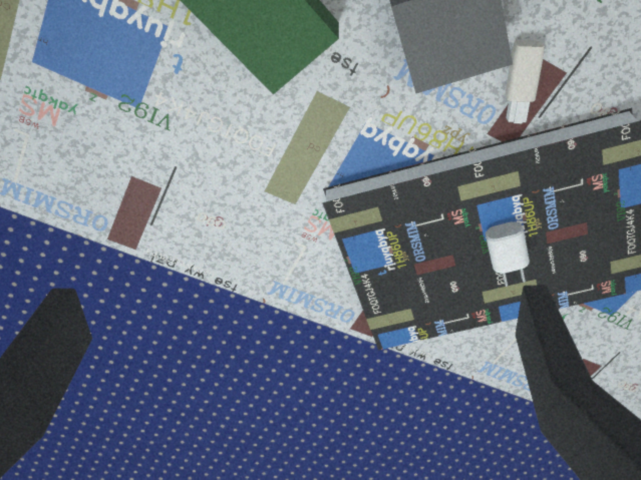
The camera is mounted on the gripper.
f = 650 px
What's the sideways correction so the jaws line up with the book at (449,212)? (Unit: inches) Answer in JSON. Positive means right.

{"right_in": 2.7}

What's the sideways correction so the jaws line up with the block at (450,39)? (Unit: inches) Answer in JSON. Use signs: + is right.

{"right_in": 2.3}

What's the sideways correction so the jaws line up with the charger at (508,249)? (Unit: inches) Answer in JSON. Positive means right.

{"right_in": 4.2}

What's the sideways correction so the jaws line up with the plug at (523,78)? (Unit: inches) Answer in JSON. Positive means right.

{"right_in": 4.2}

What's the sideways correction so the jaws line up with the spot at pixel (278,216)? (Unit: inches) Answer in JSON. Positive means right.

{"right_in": -2.1}

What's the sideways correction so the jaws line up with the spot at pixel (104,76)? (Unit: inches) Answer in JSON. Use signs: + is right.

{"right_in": -5.9}

